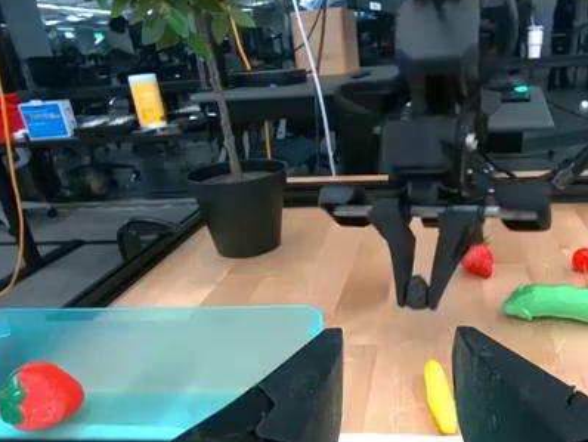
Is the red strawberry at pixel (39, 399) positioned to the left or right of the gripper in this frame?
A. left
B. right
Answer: A
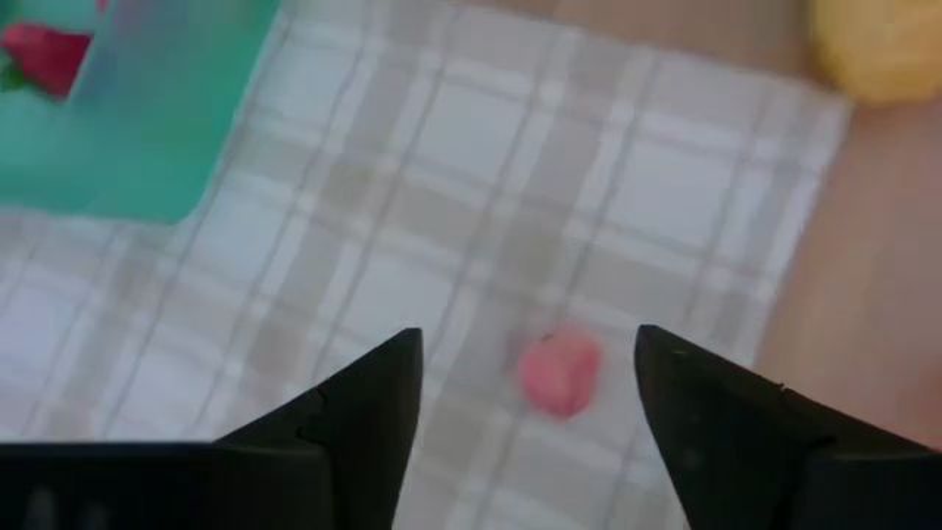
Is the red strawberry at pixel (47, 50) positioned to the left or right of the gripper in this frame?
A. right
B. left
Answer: B
